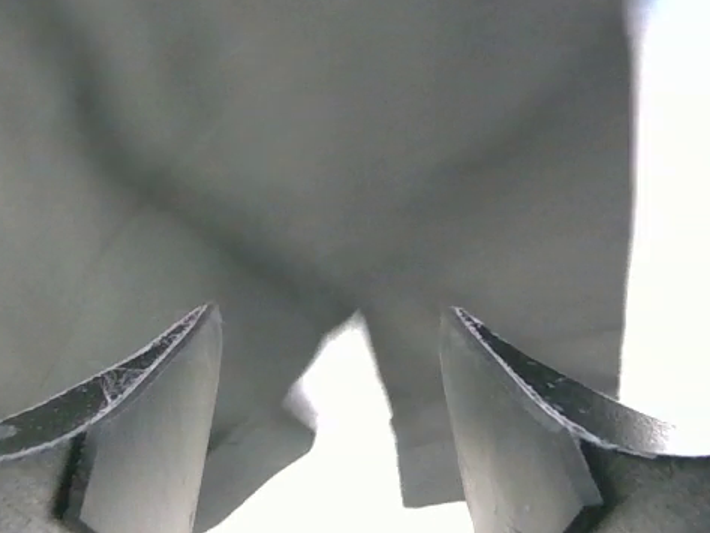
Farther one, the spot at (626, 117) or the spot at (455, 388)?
The spot at (626, 117).
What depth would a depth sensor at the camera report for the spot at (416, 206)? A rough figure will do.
238 millimetres.
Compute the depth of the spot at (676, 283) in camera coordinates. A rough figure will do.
242 millimetres.
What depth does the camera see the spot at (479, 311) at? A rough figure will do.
261 millimetres.
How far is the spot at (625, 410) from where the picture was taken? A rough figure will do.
86 millimetres.
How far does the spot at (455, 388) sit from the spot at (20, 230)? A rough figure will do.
224 millimetres.
